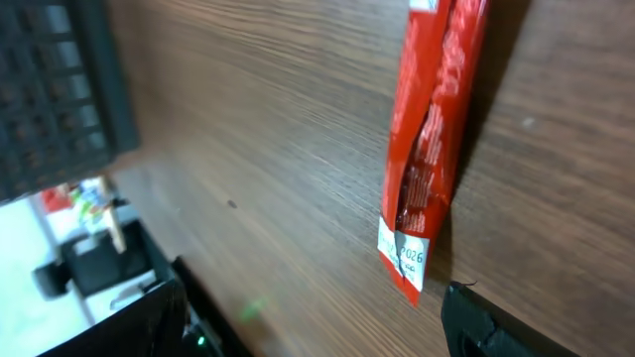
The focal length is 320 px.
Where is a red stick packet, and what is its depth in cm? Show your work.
Location: (431, 149)
Edges: (389, 141), (459, 154)
Span in the image = √((459 - 389)² + (154 - 141)²) = 71 px
Real span ≈ 2.4 cm
Distance from the camera = focal length × real span / span in the image = 320 × 2.4 / 71 = 10.8 cm
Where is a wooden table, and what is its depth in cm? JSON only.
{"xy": [268, 149], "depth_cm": 21.0}
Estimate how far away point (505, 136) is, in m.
0.103
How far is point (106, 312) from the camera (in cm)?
274.1
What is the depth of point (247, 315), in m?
0.350
